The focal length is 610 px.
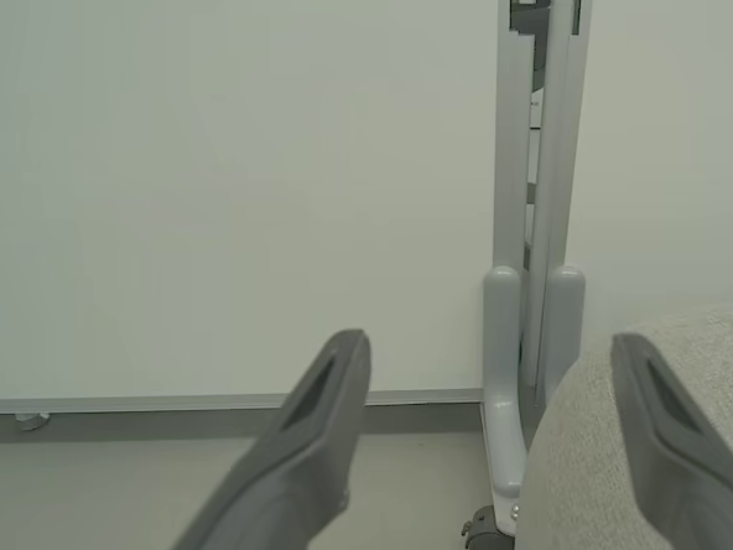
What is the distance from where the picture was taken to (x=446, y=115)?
567mm

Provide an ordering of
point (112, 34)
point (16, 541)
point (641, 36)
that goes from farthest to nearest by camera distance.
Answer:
point (16, 541) > point (112, 34) > point (641, 36)

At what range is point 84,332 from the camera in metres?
0.70

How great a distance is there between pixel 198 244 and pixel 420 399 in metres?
0.29

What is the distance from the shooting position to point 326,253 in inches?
25.05

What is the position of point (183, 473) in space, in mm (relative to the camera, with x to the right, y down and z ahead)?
(-205, 227, 721)

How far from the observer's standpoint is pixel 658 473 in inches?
3.09

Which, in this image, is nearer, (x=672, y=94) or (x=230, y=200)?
(x=672, y=94)

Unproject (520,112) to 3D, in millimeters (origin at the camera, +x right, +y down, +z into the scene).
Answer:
(144, -152, 557)

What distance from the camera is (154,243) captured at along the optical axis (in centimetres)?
64.9

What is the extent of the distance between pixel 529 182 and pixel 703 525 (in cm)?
54.4

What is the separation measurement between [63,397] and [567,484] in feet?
2.09

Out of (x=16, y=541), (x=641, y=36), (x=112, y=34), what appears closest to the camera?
(x=641, y=36)

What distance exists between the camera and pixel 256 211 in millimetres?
624

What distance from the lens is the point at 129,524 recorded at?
2.159 feet

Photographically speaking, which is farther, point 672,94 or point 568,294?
point 568,294

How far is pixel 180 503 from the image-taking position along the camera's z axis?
0.68 meters

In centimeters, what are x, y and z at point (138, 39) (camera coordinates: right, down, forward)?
(-19.5, -20.4, 56.8)

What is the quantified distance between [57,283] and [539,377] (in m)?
0.52

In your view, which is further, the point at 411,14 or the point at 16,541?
the point at 16,541

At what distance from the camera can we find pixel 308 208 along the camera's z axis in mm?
618

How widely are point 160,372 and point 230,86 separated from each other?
32.9cm

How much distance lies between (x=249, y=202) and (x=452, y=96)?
0.728 ft
